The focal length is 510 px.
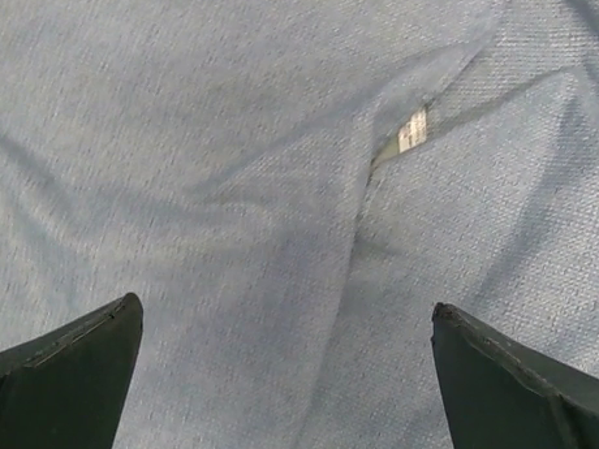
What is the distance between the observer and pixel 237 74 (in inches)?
11.18

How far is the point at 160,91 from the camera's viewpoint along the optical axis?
0.28 metres

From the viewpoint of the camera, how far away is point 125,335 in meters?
0.14

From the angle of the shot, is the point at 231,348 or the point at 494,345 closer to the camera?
the point at 494,345

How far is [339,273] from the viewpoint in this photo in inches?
10.34

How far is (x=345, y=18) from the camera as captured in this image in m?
0.29

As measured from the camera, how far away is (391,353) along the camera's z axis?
30.2cm

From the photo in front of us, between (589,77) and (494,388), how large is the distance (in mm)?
278

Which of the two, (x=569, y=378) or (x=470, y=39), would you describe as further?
(x=470, y=39)

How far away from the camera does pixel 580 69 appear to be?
31.3 cm

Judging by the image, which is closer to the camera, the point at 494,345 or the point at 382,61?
the point at 494,345

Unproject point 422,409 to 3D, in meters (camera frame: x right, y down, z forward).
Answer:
(0.075, 0.113, 0.303)

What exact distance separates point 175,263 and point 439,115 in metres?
0.18

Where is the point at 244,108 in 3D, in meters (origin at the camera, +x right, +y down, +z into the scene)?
(-0.031, -0.064, 0.286)

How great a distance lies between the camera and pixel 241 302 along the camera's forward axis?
0.27 m

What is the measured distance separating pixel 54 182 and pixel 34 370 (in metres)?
0.20

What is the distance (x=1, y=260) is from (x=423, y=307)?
23.7 centimetres

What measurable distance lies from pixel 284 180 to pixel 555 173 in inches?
6.21

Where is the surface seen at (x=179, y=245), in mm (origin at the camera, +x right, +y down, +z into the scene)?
(-66, 12, 279)

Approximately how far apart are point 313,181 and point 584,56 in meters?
0.19

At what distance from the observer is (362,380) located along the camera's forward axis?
30.0 cm
